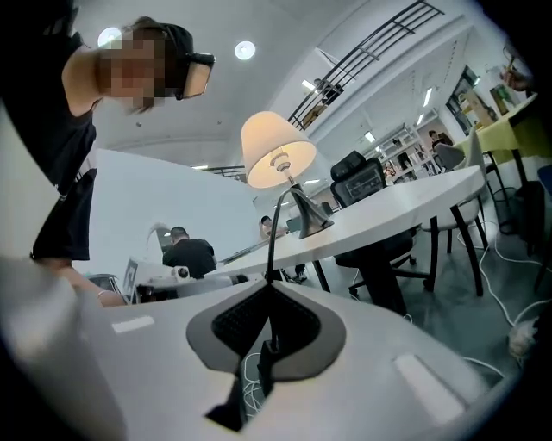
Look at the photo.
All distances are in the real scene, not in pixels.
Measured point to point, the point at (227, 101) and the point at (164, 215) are 14.8 feet apart.
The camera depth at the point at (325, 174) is 9.4 feet.
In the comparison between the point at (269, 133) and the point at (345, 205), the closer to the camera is the point at (269, 133).
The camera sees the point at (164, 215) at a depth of 5.2 feet.
